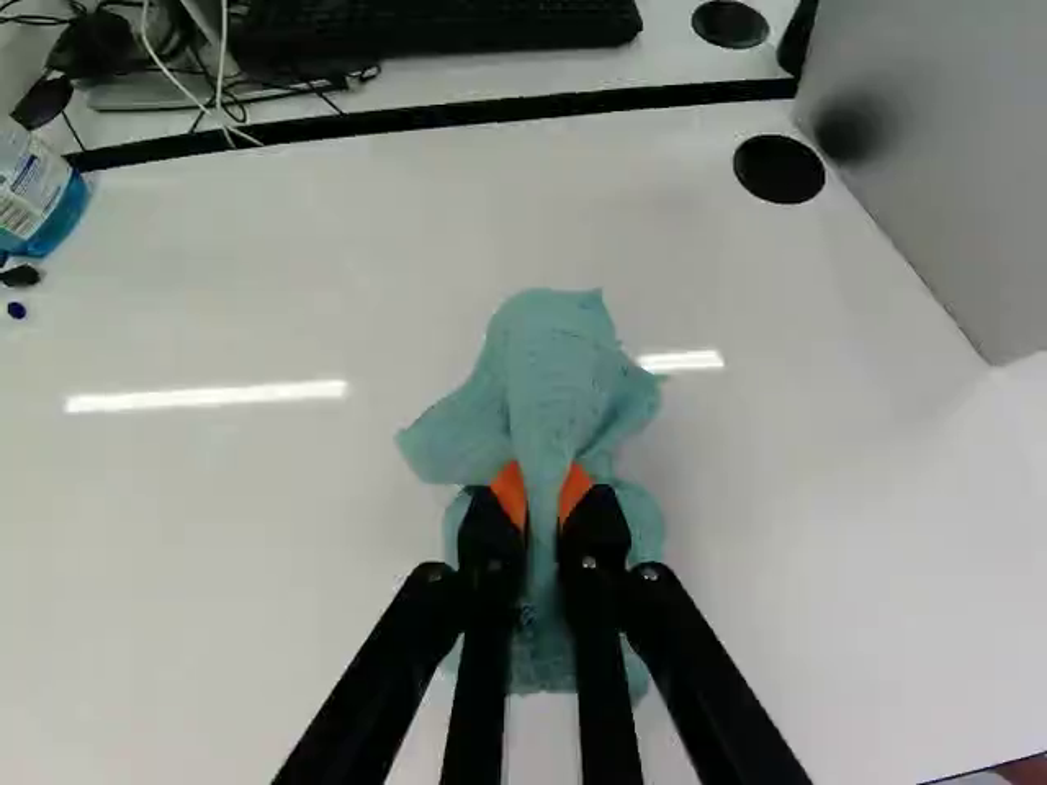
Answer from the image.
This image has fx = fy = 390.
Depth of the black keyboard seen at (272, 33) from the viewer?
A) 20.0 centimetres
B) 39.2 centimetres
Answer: B) 39.2 centimetres
